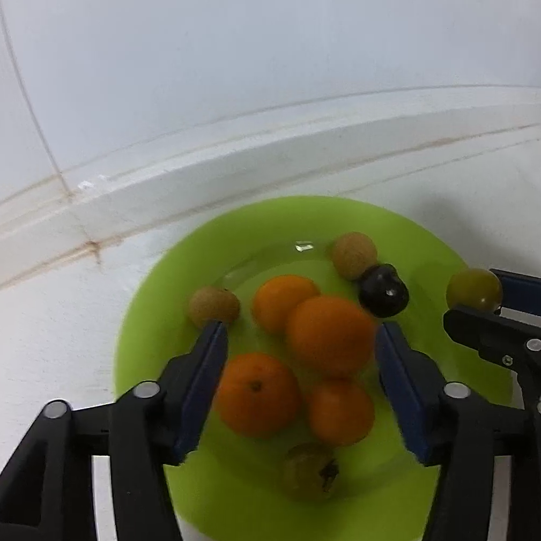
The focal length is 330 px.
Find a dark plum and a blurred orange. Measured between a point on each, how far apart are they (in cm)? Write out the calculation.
Dark plum: at (383, 289), depth ≈ 17.4 cm
Blurred orange: at (331, 333), depth ≈ 13.5 cm
Difference in the image plane ≈ 3.4 cm
Depth difference = 17.4 - 13.5 = 3.9 cm
Distance = √(difference in the image plane² + depth difference²) = √(3.4² + 3.9²) = 5.2 cm
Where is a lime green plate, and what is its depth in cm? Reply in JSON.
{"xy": [155, 308], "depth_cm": 16.9}
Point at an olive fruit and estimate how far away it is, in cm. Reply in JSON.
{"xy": [307, 472], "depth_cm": 11.3}
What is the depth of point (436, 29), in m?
0.22
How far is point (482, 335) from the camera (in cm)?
11.6
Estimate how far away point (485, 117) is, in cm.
32.4
